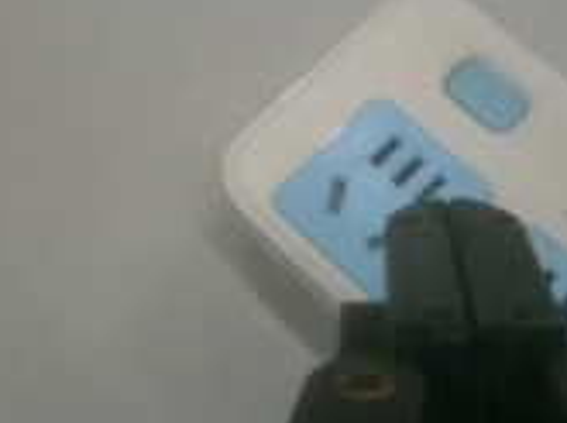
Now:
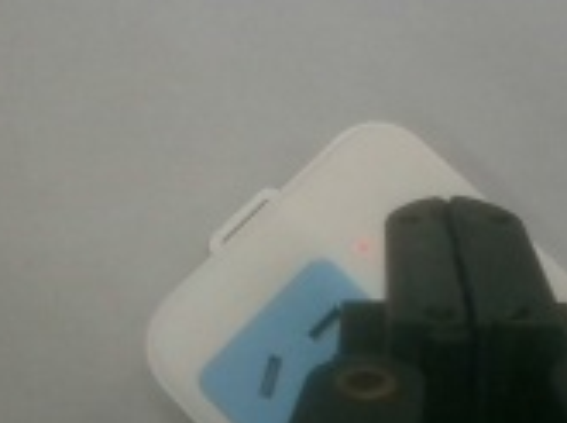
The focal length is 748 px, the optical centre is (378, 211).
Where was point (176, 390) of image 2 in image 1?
[253, 210]
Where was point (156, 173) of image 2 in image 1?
[221, 58]
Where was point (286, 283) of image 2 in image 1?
[349, 118]
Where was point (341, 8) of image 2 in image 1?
out of view
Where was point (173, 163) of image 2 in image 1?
[237, 49]
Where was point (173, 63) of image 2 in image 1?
out of view
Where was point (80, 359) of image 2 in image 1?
[156, 218]
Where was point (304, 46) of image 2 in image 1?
out of view
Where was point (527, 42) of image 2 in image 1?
out of view
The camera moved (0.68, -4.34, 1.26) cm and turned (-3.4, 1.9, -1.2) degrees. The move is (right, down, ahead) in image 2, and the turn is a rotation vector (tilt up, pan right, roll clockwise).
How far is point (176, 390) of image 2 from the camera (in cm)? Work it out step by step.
Match in image 1: (253, 210)
Lens distortion: small
Without the rotation = (253, 210) rotated by (3.4, -1.9, 1.2) degrees = (228, 163)
Disparity in y = 163 - 390 = -227 px
Pixels from centre = 163 - 211 = -48 px
Depth = (focal length · move down - pixels from centre · move ahead) / disparity = (748 · (-4.34) - (-48) · 1.26) / (-227) = (-3246.32 - (-60.48)) / (-227) = -3185.84 / (-227) = 14.0 cm
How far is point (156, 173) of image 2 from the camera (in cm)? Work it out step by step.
Match in image 1: (221, 58)
Lens distortion: small
Without the rotation = (221, 58) rotated by (3.4, -1.9, 1.2) degrees = (196, 6)
Disparity in y = 6 - 173 = -167 px
Pixels from centre = 6 - 211 = -205 px
Depth = (focal length · move down - pixels from centre · move ahead) / disparity = (748 · (-4.34) - (-205) · 1.26) / (-167) = (-3246.32 - (-258.3)) / (-167) = -2988.02 / (-167) = 17.9 cm
